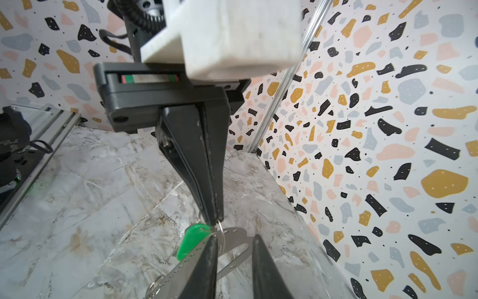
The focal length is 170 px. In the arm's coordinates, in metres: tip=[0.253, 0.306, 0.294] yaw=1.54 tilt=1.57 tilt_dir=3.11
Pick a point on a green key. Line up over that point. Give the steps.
Green key: pixel (192, 240)
Where the gripper would land: below the image
Error right in the image: about -0.016 m
Error up in the image: about 0.026 m
Image right, in the arm's axes = (cos(yaw), sin(yaw)) = (cos(1.54), sin(1.54)) = (0.031, 1.000)
Image up, in the arm's axes = (-sin(yaw), cos(yaw)) = (-1.000, 0.031)
Move = error right * image right + error up * image up = -0.016 * (0.031, 1.000) + 0.026 * (-1.000, 0.031) = (-0.026, -0.015) m
Goal = tip + move = (0.253, 0.306) + (-0.026, -0.015) = (0.227, 0.291) m
Distance to move = sqrt((-0.026)^2 + (-0.015)^2) = 0.030 m
Already lined up (within 0.02 m)? 0.030 >= 0.02, so no
